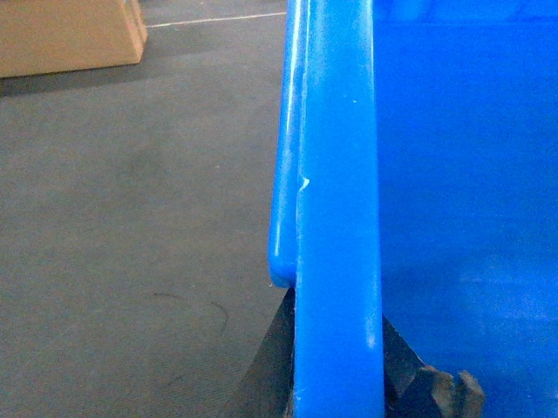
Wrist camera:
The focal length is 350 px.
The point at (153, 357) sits 35 centimeters from the camera.
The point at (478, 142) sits 24 centimeters from the camera.
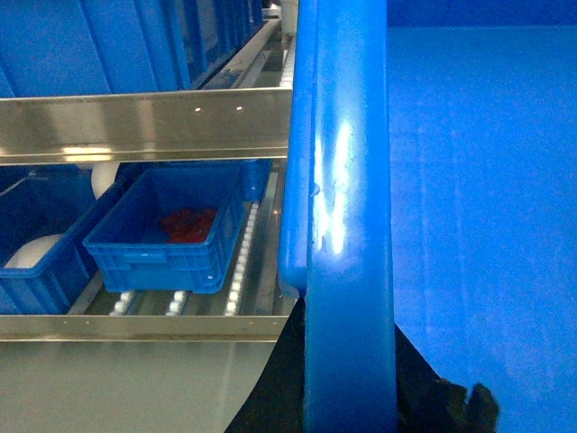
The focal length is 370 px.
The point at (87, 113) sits 52 centimeters from the camera.
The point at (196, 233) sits 118 centimeters from the camera.
